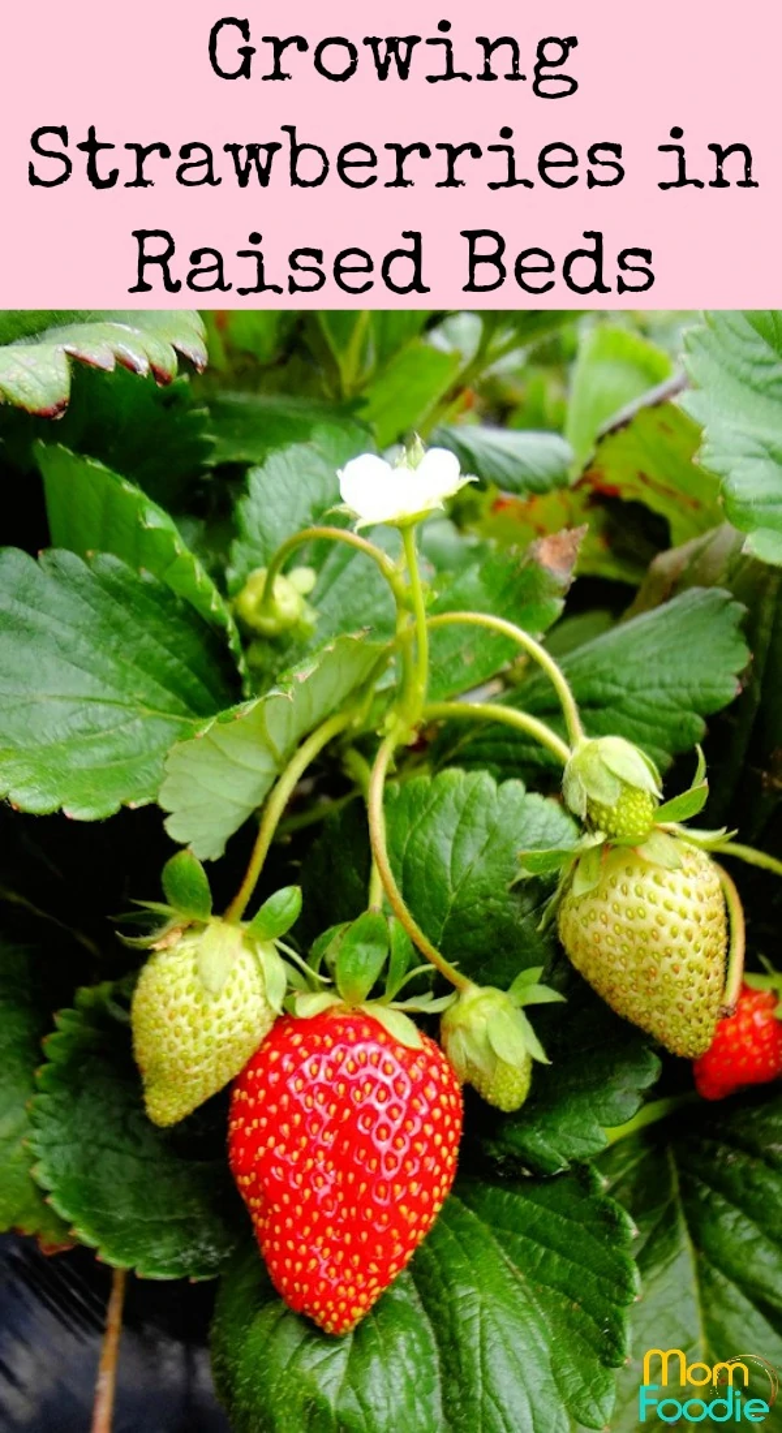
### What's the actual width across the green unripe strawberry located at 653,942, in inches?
0.9 in

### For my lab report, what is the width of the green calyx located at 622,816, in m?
0.028 m

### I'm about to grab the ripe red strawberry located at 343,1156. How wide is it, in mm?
32 mm

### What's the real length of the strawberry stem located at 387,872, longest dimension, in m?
0.037 m

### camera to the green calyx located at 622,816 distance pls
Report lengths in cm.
26.6 cm

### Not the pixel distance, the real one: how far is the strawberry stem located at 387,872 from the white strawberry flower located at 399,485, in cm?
5.5 cm

